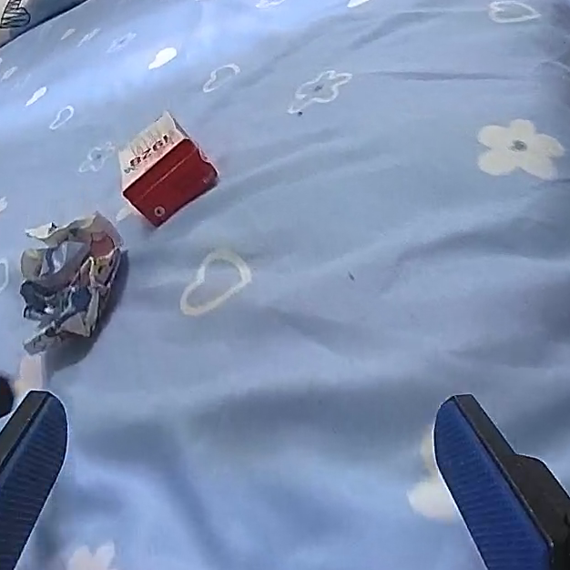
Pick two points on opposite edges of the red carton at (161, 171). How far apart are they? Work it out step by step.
Actual span ≈ 4.7 cm
Edge pixels: (128, 200), (195, 143)
Span in pixels = sqrt((195 - 128)^2 + (200 - 143)^2) = 88 px
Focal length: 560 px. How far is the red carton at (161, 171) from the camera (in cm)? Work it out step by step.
Distance from the camera = focal length * actual span / span in pixels = 560 * 4.7 / 88 = 29.9 cm
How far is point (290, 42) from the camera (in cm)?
40.5
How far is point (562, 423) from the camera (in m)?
0.150
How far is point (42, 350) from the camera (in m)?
0.266
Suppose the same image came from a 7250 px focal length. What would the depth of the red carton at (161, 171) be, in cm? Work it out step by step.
Distance from the camera = focal length * actual span / span in pixels = 7250 * 4.7 / 88 = 387.2 cm
